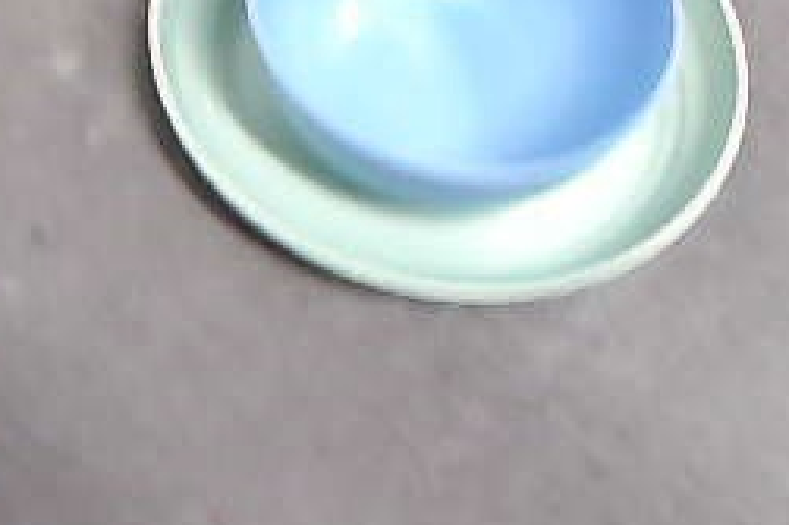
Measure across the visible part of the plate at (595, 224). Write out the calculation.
Real size ≈ 20.4 cm
Edge pixels: (152, 59), (743, 59)
Apparent size = 743 - 152 = 591 px
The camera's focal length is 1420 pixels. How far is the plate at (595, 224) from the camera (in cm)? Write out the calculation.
Depth = focal length * real size / apparent size = 1420 * 20.4 / 591 = 49.0 cm
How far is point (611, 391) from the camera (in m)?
0.44
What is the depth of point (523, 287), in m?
0.44
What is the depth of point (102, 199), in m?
0.46
